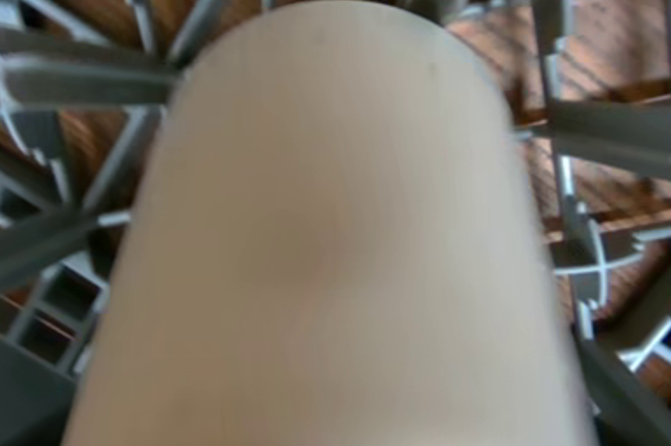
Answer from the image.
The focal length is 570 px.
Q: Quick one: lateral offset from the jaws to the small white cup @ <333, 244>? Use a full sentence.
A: The off-center distance of the small white cup @ <333, 244> from the gripper centerline is 0.001 metres right.
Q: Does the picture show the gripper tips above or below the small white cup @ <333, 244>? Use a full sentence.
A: In the picture, the gripper tips are below the small white cup @ <333, 244>.
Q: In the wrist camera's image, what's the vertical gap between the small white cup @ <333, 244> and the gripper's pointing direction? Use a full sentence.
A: The up/down offset of the small white cup @ <333, 244> from the tool axis, in the end effector's frame, is 0.038 metres up.
